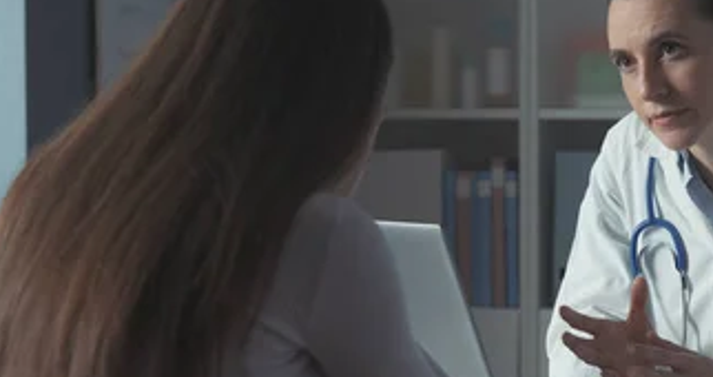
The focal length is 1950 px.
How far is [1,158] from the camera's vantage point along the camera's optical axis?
336 cm

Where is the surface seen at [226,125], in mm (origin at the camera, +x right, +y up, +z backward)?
(-102, 50, -1551)

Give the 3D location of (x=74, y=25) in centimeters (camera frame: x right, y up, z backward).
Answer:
(-50, 29, -352)

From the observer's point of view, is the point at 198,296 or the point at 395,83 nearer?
the point at 198,296

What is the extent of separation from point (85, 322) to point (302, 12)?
1.00ft

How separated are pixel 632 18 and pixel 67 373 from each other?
130cm

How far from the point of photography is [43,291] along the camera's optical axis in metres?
1.57

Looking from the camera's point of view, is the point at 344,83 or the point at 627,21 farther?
the point at 627,21

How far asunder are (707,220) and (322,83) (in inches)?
47.5

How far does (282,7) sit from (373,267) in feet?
0.74

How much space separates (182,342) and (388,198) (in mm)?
2965

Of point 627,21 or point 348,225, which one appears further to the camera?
point 627,21

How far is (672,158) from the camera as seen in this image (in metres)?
2.72

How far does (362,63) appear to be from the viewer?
1621 mm

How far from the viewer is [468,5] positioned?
4.60m

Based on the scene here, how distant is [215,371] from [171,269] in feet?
0.30

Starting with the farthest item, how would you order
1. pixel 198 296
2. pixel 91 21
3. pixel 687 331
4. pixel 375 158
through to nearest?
pixel 375 158, pixel 91 21, pixel 687 331, pixel 198 296

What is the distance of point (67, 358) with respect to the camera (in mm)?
1556

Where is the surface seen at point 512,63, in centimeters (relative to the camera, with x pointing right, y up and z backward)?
(36, 29, -449)

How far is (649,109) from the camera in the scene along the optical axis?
2.59 meters

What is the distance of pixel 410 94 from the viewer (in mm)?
4608

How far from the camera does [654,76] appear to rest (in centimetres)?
260

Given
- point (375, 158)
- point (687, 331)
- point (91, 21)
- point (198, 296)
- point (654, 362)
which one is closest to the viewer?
point (198, 296)
